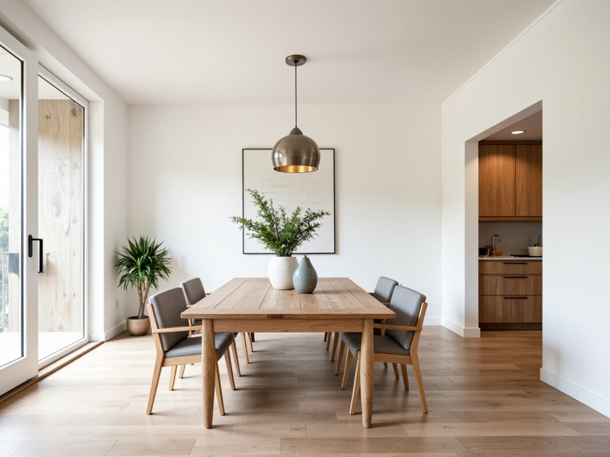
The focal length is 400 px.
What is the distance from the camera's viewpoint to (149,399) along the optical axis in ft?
8.31

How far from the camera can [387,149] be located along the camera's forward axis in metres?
5.33

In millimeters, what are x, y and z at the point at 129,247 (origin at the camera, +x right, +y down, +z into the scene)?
(-2290, 250, 5117)

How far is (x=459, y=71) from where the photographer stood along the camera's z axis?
4.27 metres

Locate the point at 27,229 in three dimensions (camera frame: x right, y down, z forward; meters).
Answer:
(-2.18, 0.01, 3.06)

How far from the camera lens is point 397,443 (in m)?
2.20

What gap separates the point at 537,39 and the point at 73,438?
4340 mm

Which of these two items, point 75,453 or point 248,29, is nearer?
point 75,453

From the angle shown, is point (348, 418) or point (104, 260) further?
point (104, 260)

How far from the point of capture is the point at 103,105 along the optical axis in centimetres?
443

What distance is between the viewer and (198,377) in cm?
327

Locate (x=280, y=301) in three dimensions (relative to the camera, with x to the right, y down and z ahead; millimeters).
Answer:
(-167, 487, 2656)

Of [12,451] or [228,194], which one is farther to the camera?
[228,194]

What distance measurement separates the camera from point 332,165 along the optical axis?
5263 mm

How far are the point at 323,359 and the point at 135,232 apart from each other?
304 cm

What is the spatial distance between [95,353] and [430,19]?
4.33 m

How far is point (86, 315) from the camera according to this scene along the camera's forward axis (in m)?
4.30

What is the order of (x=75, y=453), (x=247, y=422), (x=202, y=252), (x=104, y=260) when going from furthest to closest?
(x=202, y=252)
(x=104, y=260)
(x=247, y=422)
(x=75, y=453)

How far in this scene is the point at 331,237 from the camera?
17.3 ft

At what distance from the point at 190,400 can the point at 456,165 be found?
3917 mm

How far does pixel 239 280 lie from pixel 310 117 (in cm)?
250

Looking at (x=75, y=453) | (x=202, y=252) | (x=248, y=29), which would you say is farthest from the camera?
(x=202, y=252)

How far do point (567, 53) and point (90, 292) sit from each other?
4.94m
